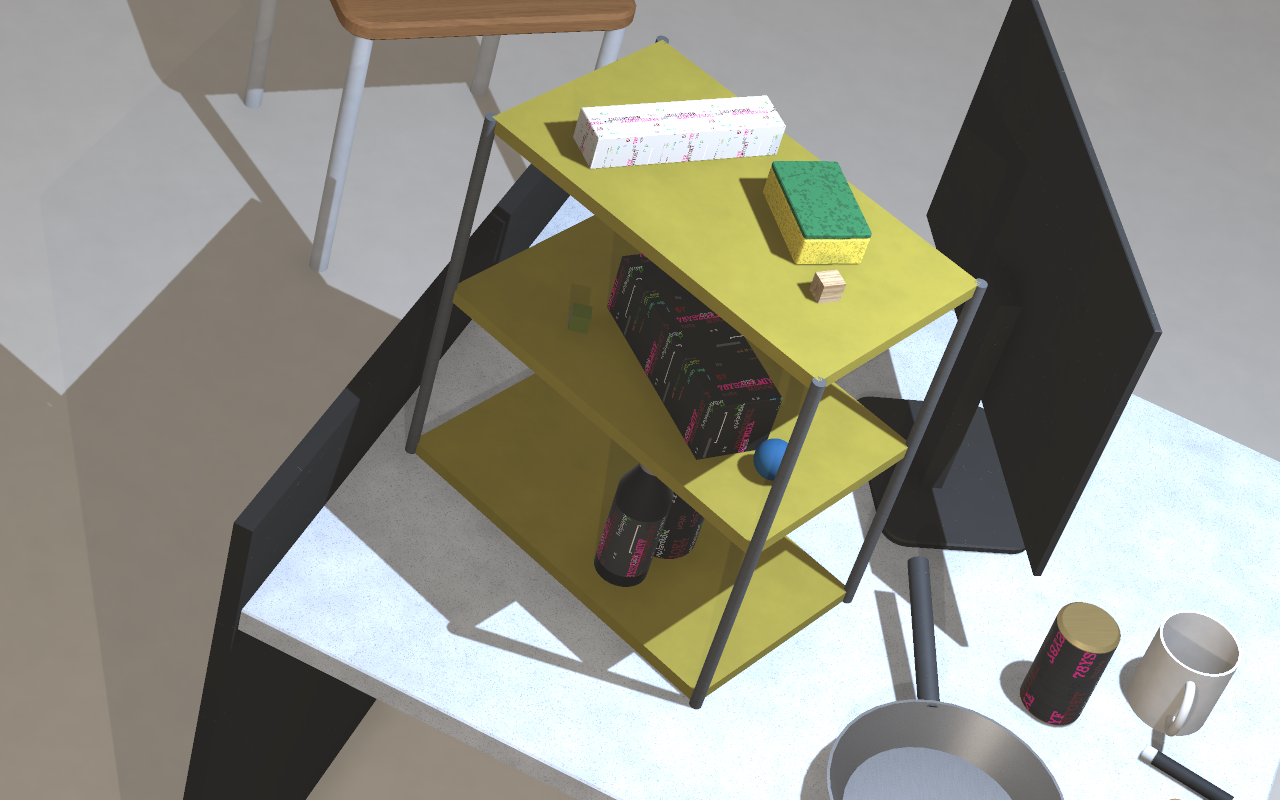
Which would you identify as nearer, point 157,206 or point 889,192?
point 157,206

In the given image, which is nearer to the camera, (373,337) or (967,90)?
(373,337)

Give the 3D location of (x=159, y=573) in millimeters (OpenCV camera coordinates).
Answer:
(-622, 225, 3422)

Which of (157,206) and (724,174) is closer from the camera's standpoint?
(724,174)

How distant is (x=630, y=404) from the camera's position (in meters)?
2.523

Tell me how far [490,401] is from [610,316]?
0.243 m

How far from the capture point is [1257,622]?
2845mm

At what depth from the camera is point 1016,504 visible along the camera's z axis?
266.3 cm

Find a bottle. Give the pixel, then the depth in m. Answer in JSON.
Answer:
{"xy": [633, 528], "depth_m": 2.591}

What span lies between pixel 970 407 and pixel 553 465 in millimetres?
443

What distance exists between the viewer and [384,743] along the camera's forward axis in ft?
10.856

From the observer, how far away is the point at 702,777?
2516 millimetres

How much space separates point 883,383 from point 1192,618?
0.473 m

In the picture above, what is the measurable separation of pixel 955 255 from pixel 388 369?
65.3cm

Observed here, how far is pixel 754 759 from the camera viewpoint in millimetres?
2547

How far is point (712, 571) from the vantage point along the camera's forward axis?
2.692 metres

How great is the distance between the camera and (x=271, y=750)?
2.923 metres

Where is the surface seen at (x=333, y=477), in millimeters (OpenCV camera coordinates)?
(-306, 77, 2637)
